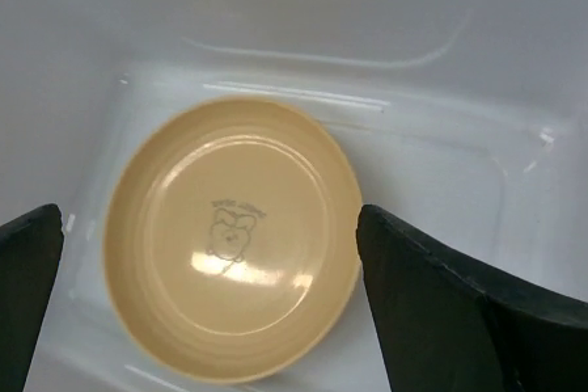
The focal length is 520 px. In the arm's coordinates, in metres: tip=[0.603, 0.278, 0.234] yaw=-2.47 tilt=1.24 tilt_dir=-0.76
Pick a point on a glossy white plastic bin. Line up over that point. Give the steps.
Glossy white plastic bin: pixel (464, 63)
Where the gripper would land: (338, 279)
Offset right in the picture ≈ 0.088 m
Offset up in the picture ≈ 0.120 m
Picture right, in the arm's axes = (cos(yaw), sin(yaw)) = (cos(-2.47), sin(-2.47)) = (-0.783, -0.622)
Picture up, in the arm's axes = (-sin(yaw), cos(yaw)) = (0.622, -0.783)
Move = offset right × picture right + offset up × picture up = 0.088 × (-0.783, -0.622) + 0.120 × (0.622, -0.783) = (0.006, -0.149) m
New position = tip + move = (0.603, 0.278) + (0.006, -0.149) = (0.609, 0.129) m
Distance to move = √(0.006² + (-0.149)²) = 0.149 m
Lined up before the move (within 0.02 m)? 0.149 ≥ 0.02, so no
